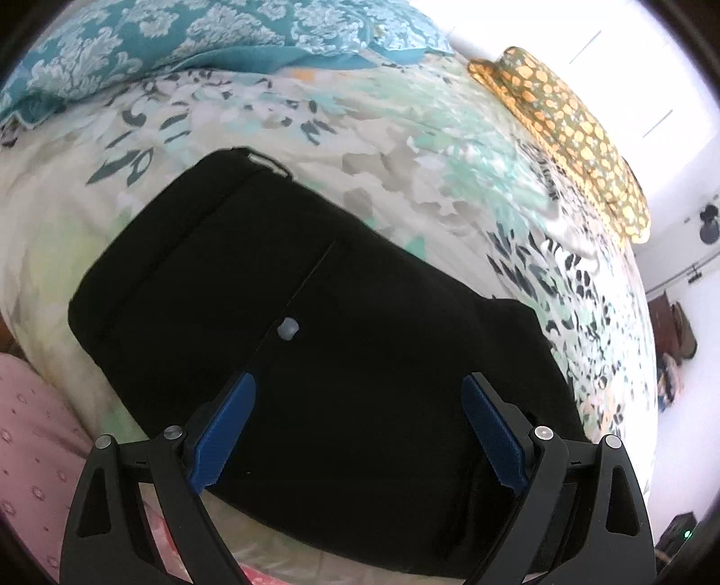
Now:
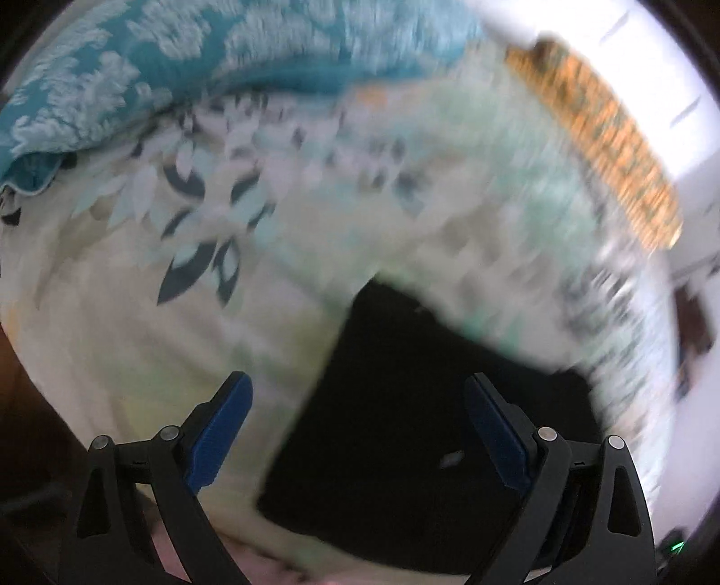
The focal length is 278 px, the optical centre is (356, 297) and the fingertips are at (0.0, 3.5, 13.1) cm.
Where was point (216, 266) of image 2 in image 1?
[134, 164]
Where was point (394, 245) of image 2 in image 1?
[284, 158]
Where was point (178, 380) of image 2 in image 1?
[75, 232]
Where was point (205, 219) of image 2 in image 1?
[138, 138]
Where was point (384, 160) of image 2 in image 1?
[296, 111]
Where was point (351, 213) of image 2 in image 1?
[251, 138]
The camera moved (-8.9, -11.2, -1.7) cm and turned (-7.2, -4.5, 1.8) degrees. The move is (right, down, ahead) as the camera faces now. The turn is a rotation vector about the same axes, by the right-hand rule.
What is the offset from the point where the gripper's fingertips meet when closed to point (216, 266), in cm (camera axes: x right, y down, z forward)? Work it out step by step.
Match in image 1: (134, 164)
Lens distortion: too large to triangulate
Depth by eye ≈ 18.2 cm
Right of the camera ≈ -10.1 cm
Down from the camera ≈ -2.3 cm
From the fingertips = (right, down, depth) - fingertips = (-10.1, -2.3, 18.2) - (0.0, 3.5, 13.1) = (-10.1, -5.8, 5.1) cm
Is that point where the fingertips would close? no
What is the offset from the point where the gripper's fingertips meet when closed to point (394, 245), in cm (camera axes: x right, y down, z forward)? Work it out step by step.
Match in image 1: (284, 158)
Lens distortion: too large to triangulate
Depth by eye ≈ 23.7 cm
Right of the camera = (x - centre x) * depth / focal length = (394 - 356) * 23.7 / 278 = 3.2 cm
Down from the camera = (y - centre y) * depth / focal length = (245 - 297) * 23.7 / 278 = -4.4 cm
From the fingertips = (right, down, depth) - fingertips = (3.2, -4.4, 23.7) - (0.0, 3.5, 13.1) = (3.2, -7.9, 10.6) cm
Is that point where the fingertips would close? no
